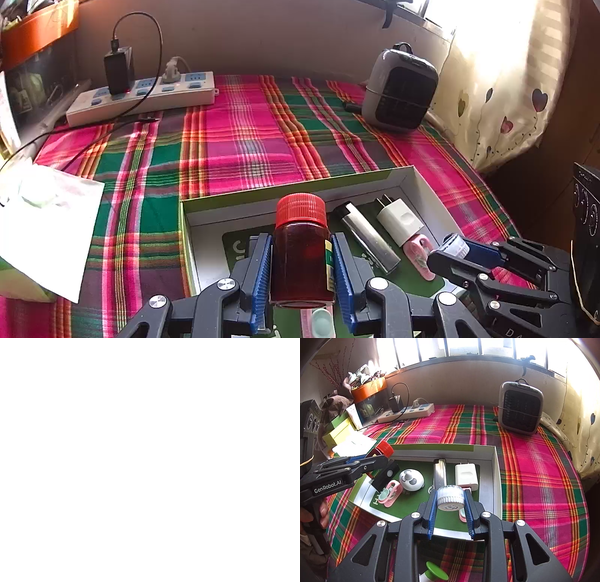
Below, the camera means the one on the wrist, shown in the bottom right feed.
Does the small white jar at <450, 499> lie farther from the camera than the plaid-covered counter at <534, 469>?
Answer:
No
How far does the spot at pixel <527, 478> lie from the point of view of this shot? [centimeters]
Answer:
17.3
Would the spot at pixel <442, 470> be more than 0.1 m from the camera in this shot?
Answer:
Yes
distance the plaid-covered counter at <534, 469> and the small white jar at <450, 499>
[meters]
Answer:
0.188
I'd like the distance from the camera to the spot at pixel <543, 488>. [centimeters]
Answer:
15.2
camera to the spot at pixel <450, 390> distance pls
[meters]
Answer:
0.438
